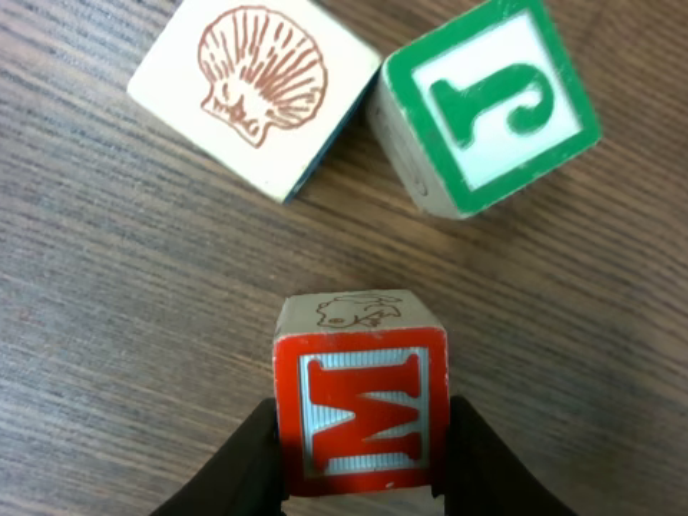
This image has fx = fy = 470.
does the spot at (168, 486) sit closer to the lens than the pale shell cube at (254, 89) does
No

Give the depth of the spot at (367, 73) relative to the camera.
Estimated at 0.076 m.

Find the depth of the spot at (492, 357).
The spot at (492, 357) sits about 0.114 m away.

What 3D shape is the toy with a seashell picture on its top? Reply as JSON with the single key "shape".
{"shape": "cube"}

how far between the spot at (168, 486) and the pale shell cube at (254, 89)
Just about 0.095 m.

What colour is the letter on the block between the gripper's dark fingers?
The letter is red.

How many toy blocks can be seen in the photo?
There are three toy blocks.

